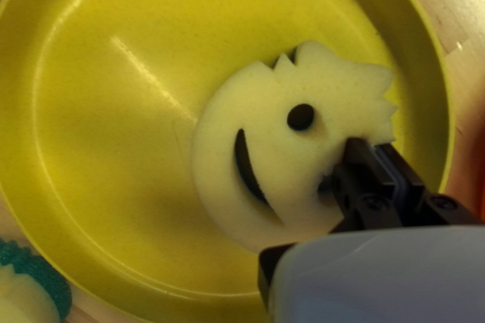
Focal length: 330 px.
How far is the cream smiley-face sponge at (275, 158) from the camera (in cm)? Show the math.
Real span ≈ 10.6 cm
Endpoints: (226, 234), (342, 58)
Span in the image = √((342 − 226)² + (234 − 58)²) = 211 px
Distance = focal length × real span ÷ span in the image = 330 × 10.6 ÷ 211 = 16.6 cm
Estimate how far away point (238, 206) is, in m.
0.173
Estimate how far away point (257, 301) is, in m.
0.236
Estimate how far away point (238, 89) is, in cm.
16.0
